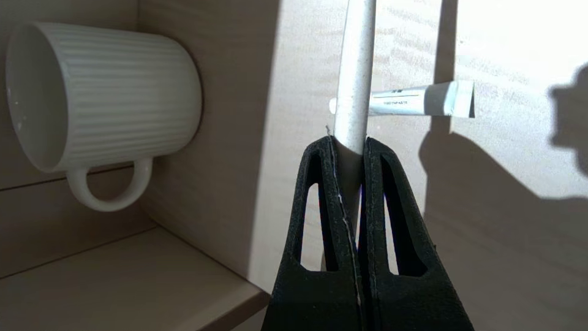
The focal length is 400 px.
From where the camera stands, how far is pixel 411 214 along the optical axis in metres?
0.098

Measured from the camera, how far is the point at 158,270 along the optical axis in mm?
300

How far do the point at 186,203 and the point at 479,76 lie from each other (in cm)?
24.0

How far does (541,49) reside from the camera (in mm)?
163

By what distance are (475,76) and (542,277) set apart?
0.098 m

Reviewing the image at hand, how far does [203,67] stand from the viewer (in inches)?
11.38

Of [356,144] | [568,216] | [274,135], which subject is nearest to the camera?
[356,144]

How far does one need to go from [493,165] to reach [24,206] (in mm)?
319

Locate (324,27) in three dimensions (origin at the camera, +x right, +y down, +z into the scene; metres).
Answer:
(0.017, -0.078, 0.223)

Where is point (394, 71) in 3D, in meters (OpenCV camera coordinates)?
(0.051, -0.048, 0.202)

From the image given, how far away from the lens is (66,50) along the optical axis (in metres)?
0.224

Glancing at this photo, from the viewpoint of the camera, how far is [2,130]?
28.4 centimetres

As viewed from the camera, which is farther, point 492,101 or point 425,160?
point 425,160

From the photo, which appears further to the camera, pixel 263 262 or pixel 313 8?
pixel 263 262

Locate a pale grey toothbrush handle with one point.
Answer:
(358, 53)

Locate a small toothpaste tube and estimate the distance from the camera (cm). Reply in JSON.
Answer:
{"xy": [421, 102], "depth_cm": 19.6}

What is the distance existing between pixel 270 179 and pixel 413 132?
0.105 meters

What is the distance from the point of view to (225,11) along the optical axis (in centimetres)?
26.7

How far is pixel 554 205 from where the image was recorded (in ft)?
0.555
